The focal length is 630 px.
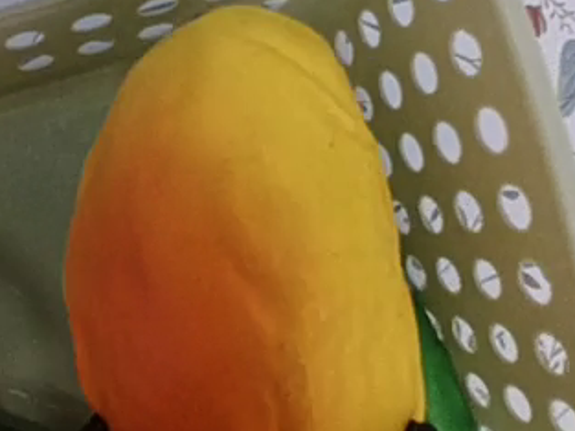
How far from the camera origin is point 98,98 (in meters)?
0.155

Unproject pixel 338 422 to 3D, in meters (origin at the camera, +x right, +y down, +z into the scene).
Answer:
(0.007, 0.028, 0.080)

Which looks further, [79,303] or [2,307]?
[2,307]

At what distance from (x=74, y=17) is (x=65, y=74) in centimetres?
3.5

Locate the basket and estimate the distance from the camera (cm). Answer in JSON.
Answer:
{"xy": [509, 257], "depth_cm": 11.4}

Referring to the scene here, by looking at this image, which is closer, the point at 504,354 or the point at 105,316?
the point at 105,316

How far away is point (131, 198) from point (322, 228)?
26 mm

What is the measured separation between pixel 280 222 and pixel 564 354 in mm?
64

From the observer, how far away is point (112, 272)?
0.278 ft

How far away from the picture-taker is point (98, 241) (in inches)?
3.42

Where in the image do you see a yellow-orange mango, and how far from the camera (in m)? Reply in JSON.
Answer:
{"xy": [245, 292], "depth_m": 0.078}

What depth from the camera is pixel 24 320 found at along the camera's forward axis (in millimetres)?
151

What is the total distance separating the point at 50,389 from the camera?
5.98 inches

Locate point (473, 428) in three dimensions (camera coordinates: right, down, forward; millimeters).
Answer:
(46, 54, 147)

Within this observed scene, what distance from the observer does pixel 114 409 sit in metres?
0.087

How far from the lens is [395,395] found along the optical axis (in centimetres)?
8.7

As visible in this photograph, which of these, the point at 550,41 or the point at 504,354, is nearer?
the point at 504,354

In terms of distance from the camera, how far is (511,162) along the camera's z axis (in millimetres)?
105

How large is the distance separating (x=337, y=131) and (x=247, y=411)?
0.135 ft
